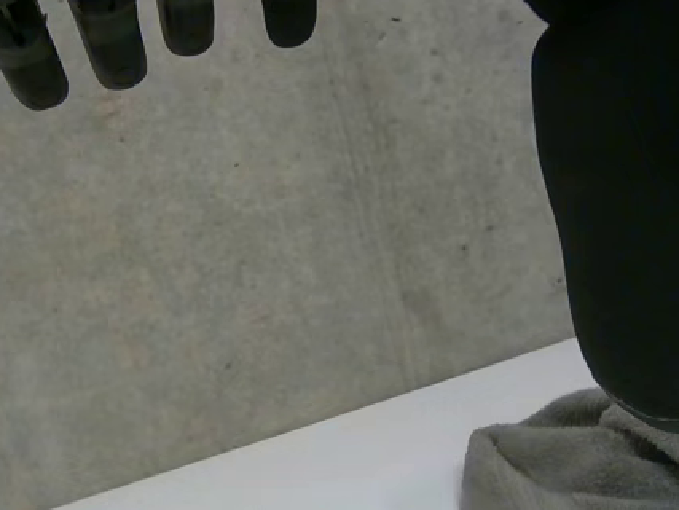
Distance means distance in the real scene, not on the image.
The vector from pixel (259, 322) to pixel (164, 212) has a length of 6.4 inches.
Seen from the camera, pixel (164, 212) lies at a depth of 26.7 inches.
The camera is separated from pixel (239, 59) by 26.6 inches.
